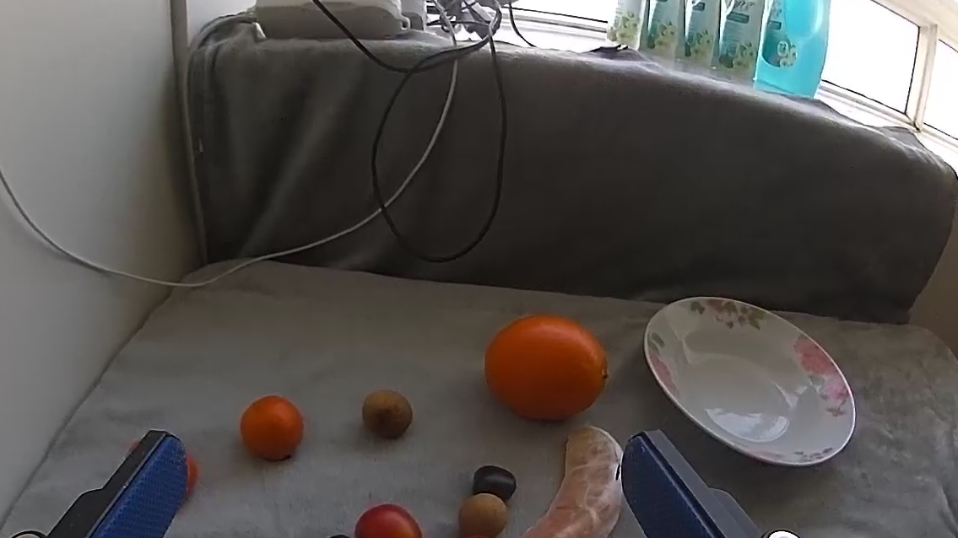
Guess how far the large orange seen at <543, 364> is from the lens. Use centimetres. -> About 29 centimetres from the camera.
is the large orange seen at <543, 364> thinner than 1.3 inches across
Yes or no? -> no
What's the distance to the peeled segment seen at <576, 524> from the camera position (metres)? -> 0.23 metres.
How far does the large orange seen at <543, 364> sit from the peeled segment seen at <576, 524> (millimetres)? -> Looks like 96 millimetres.
